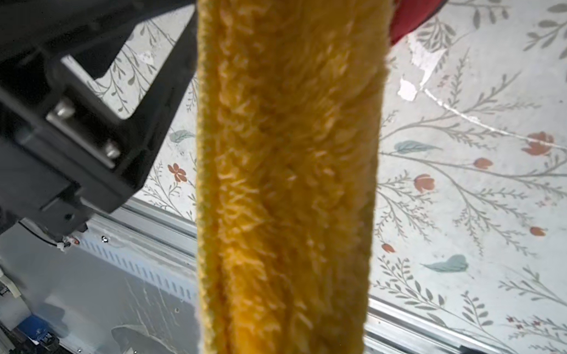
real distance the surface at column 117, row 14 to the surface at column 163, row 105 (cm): 3.3
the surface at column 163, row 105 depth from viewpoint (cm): 14.2
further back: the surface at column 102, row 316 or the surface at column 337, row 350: surface at column 102, row 316
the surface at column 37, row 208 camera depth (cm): 13.3
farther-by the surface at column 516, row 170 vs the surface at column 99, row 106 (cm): 6.5
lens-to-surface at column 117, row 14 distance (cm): 12.0
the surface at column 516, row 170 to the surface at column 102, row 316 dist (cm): 63.4
